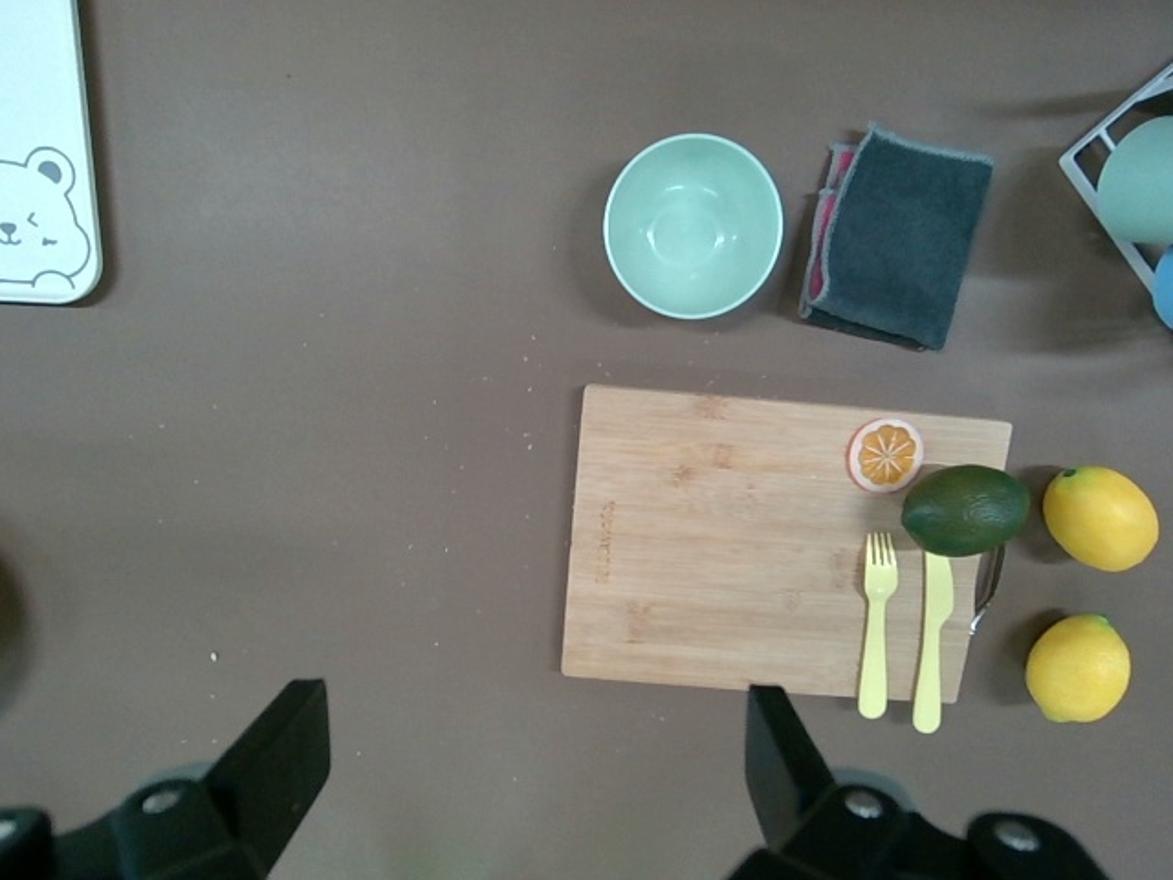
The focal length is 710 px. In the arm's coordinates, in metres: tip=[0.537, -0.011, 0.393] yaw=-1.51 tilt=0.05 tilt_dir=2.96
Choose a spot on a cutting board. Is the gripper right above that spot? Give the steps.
Cutting board: at (723, 517)
Where the gripper would land: (578, 437)
Offset right in the picture ~ 0.112 m
Offset up in the picture ~ -0.063 m
Picture right, in the arm's axes = (cos(yaw), sin(yaw)) = (cos(-1.51), sin(-1.51)) = (0.061, -0.998)
Picture up, in the arm's axes = (-sin(yaw), cos(yaw)) = (0.998, 0.061)
Move = offset right * picture right + offset up * picture up = 0.112 * (0.061, -0.998) + (-0.063) * (0.998, 0.061) = (-0.056, -0.116) m
Target = tip + move = (0.537, -0.011) + (-0.056, -0.116) = (0.481, -0.127) m
Length of the move = sqrt((-0.056)**2 + (-0.116)**2) = 0.129 m
Lined up (within 0.02 m)? 0.129 >= 0.02, so no
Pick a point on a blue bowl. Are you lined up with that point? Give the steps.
Blue bowl: at (693, 206)
Where the gripper would land: (578, 437)
Offset right in the picture ~ 0.085 m
Offset up in the picture ~ 0.169 m
Picture right, in the arm's axes = (cos(yaw), sin(yaw)) = (cos(-1.51), sin(-1.51)) = (0.061, -0.998)
Picture up, in the arm's axes = (-sin(yaw), cos(yaw)) = (0.998, 0.061)
Move = offset right * picture right + offset up * picture up = 0.085 * (0.061, -0.998) + 0.169 * (0.998, 0.061) = (0.174, -0.075) m
Target = tip + move = (0.537, -0.011) + (0.174, -0.075) = (0.711, -0.086) m
Length of the move = sqrt(0.174**2 + (-0.075)**2) = 0.189 m
Lined up (within 0.02 m)? 0.189 >= 0.02, so no
